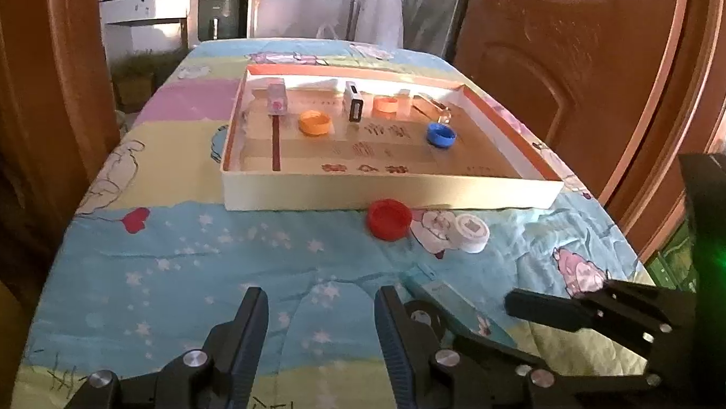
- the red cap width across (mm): 30
